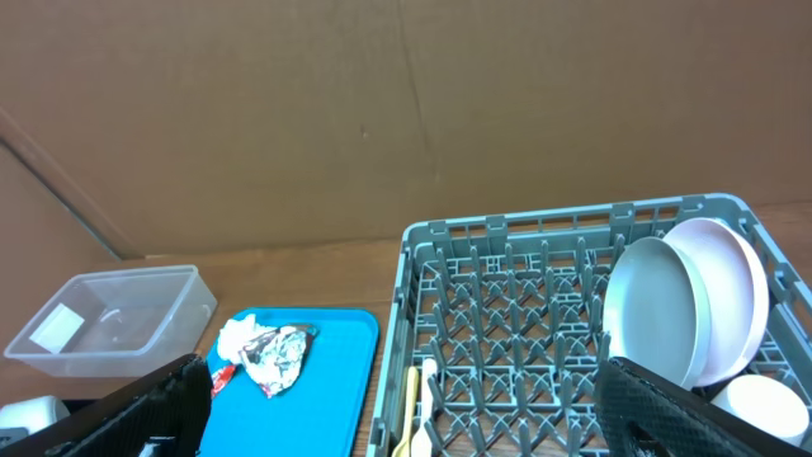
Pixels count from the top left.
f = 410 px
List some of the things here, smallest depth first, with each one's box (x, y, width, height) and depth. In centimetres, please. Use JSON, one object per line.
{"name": "white cup", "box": [712, 374, 97, 72], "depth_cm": 36.8}
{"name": "pale pink plate", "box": [664, 218, 105, 168], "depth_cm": 41.4}
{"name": "wooden spoon", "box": [392, 367, 28, 90], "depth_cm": 54.8}
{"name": "blue tray", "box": [200, 307, 179, 150], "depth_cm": 59.3}
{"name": "gray dish rack", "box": [367, 194, 445, 263], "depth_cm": 63.3}
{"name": "crumpled foil wrapper", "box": [212, 315, 105, 84], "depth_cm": 64.9}
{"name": "crumpled white tissue", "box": [217, 314, 58, 52], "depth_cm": 68.9}
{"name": "clear plastic container", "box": [4, 265, 213, 112], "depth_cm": 84.5}

